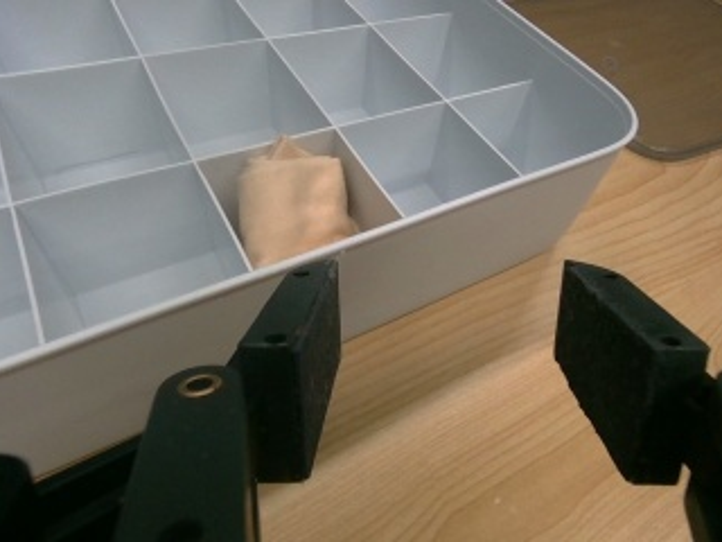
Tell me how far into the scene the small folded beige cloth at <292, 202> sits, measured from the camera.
The depth is 19.6 cm.

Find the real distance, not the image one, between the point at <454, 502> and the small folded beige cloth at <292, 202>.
It comes to 13.1 cm.

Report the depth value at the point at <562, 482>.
Maybe 18.7 cm.

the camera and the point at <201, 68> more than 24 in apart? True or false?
false

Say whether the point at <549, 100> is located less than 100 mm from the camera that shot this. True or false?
false

